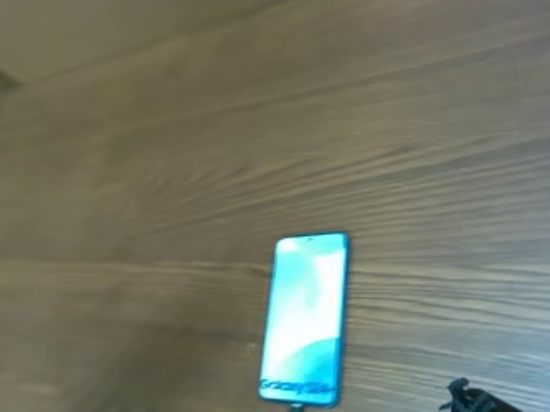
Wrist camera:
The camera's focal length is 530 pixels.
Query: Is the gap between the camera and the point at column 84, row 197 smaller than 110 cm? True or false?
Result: true
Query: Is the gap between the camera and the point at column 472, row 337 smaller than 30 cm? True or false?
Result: false
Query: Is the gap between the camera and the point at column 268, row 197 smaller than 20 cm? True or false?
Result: false
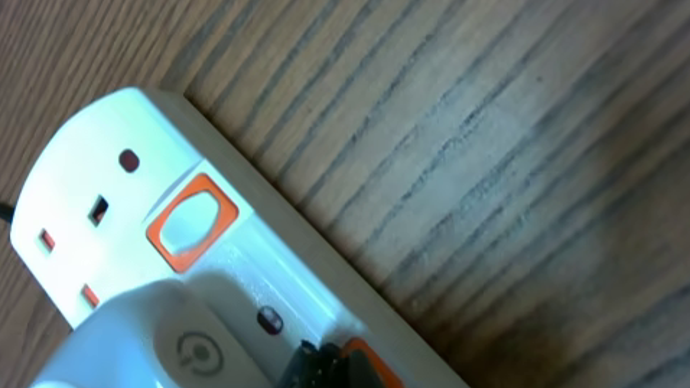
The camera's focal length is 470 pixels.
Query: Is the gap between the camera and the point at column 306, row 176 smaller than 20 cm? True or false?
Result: true
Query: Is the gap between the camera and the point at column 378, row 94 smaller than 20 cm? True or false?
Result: true
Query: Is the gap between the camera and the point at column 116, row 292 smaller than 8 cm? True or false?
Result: false
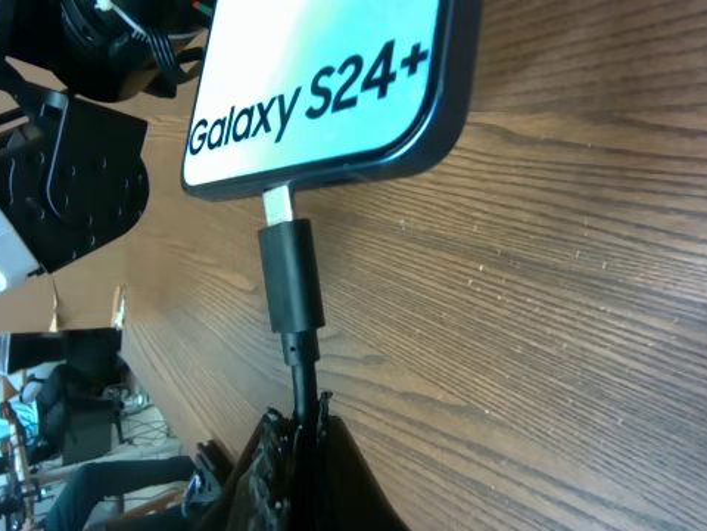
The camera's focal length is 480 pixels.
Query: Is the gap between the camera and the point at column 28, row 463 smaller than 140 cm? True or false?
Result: false
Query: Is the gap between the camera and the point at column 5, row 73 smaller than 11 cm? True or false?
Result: false
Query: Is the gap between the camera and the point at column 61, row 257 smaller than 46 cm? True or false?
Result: true
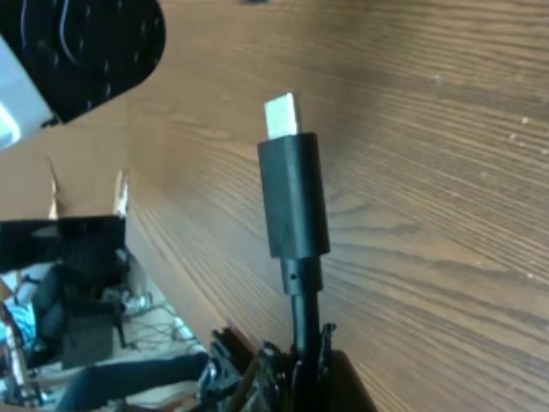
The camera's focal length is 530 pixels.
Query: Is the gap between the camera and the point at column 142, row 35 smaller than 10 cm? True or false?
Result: false
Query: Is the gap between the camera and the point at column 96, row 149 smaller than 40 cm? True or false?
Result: false
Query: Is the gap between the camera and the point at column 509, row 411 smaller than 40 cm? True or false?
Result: true
